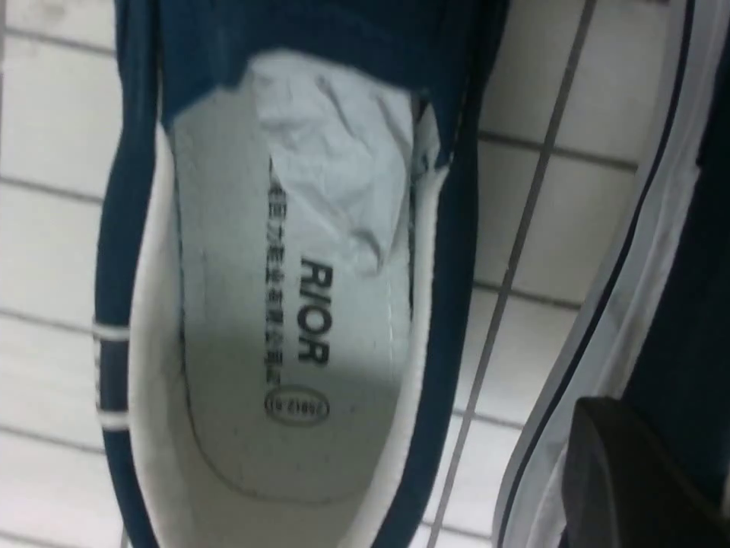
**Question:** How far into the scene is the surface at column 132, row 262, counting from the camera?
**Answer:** That's 12.7 centimeters.

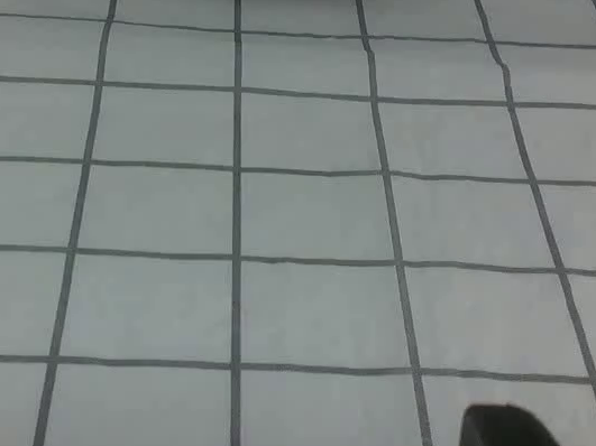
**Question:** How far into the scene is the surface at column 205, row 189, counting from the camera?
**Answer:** That's 31.1 centimeters.

